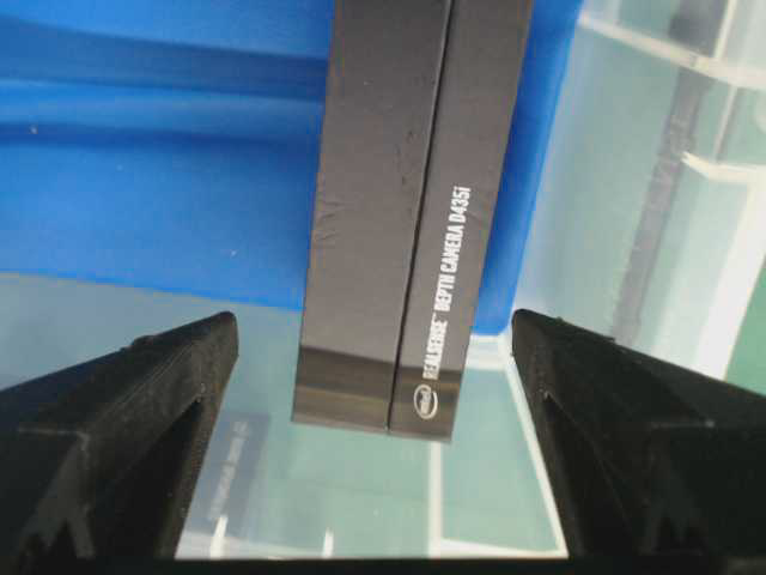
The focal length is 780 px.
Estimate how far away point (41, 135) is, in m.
0.307
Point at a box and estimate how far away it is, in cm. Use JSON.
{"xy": [407, 216], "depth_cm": 22.3}
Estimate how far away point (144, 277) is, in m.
0.328
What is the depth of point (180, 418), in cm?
13.2
